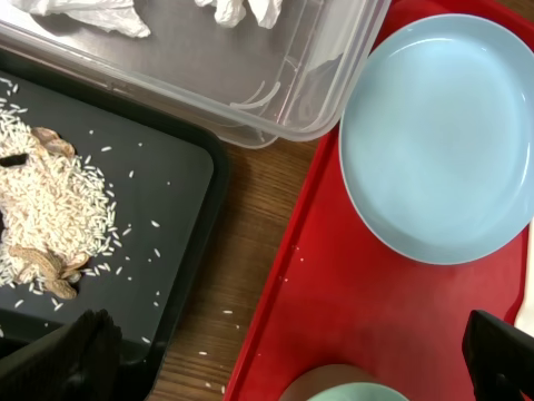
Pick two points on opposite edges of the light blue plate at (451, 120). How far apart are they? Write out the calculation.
True span ≈ 18.8 cm
Edges: (395, 250), (505, 29)
Apparent span = √((505 − 395)² + (250 − 29)²) = 247 px
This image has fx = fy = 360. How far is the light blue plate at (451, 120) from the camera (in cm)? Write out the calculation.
Distance = focal length × true span / apparent span = 360 × 18.8 / 247 = 27.4 cm
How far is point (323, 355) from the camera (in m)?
0.29
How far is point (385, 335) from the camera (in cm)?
29.8
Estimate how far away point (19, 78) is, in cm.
22.3
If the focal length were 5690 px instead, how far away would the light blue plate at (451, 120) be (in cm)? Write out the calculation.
Distance = focal length × true span / apparent span = 5690 × 18.8 / 247 = 433.1 cm
